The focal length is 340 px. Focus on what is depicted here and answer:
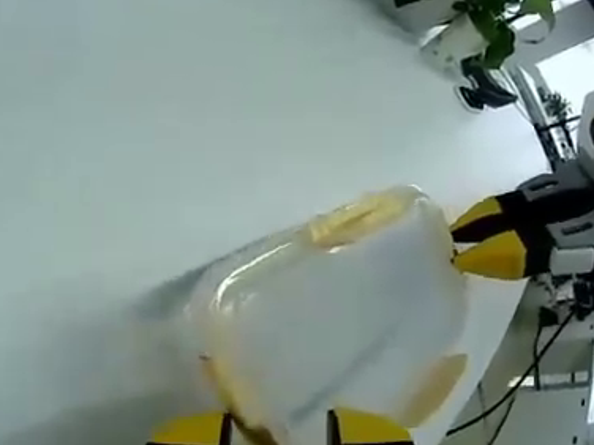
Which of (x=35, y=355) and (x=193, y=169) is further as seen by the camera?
(x=193, y=169)

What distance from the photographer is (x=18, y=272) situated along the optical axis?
121 mm

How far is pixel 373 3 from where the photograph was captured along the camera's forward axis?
0.458 m

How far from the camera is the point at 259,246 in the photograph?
0.188 meters

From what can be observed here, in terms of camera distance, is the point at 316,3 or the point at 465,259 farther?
the point at 316,3

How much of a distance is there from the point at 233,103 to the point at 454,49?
18.80 inches

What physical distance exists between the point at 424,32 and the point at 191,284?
0.595m

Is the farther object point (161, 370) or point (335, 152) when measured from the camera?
point (335, 152)

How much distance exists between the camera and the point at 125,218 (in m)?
0.163

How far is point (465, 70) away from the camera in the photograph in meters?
0.635

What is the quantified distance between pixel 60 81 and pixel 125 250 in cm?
11.9

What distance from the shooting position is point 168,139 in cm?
19.1

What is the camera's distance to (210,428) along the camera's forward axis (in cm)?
8.7

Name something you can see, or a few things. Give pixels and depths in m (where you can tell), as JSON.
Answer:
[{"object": "round white table", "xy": [38, 127], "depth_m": 0.143}, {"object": "yellow end latch", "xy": [251, 426]}]

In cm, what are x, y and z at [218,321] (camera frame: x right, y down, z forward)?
(-3.7, 4.5, 14.8)

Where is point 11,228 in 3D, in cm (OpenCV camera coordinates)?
(-14.4, -0.2, 12.4)

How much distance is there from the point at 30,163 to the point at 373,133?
29.2 cm

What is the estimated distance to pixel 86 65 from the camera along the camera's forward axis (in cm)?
16.9
